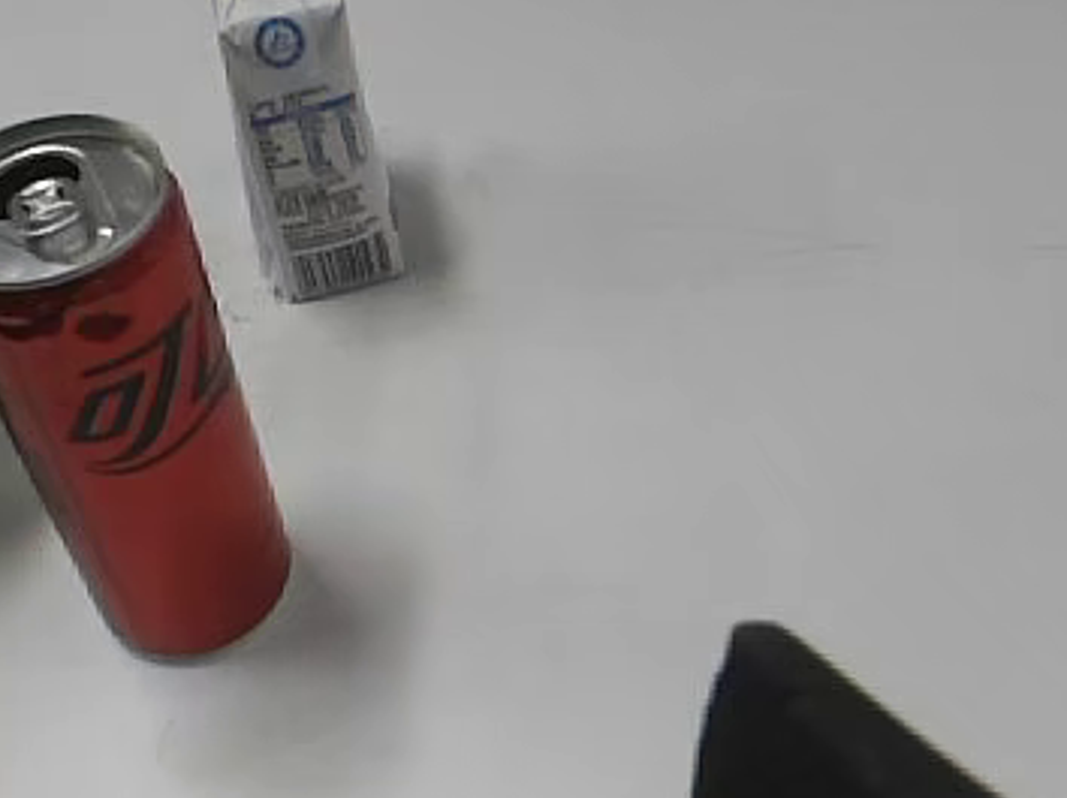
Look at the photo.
teleop here, will the can fit between the pads at 3.1 cm open? Answer in JSON.
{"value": false}
